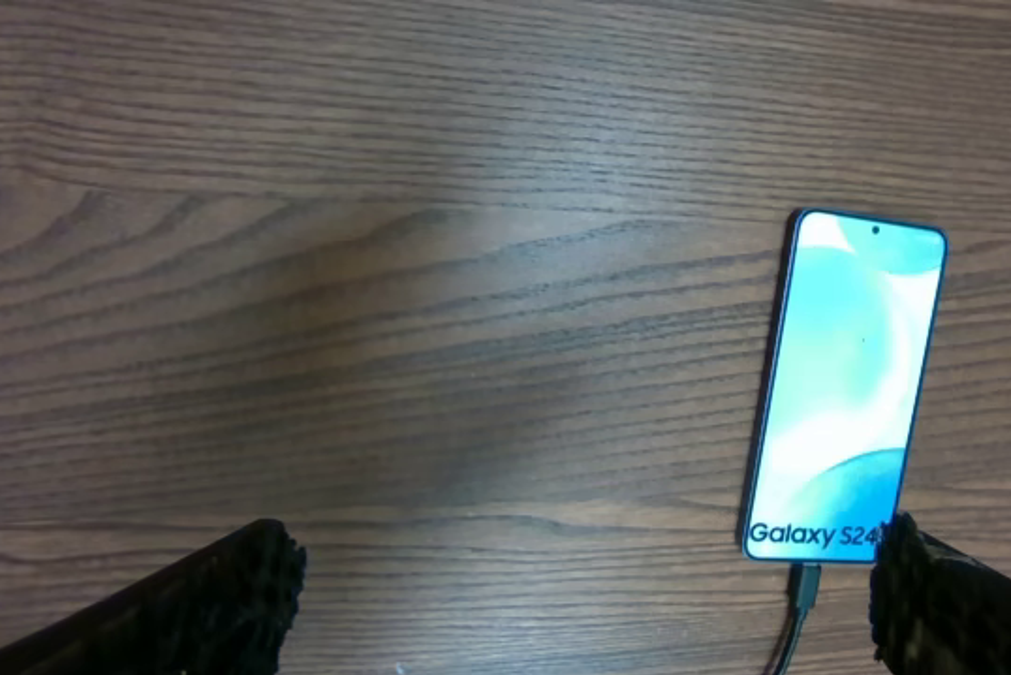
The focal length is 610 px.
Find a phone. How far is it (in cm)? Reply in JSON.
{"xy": [861, 281], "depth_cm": 26.5}
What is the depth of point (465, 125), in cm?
23.3
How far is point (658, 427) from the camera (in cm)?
26.6
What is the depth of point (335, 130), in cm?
22.4
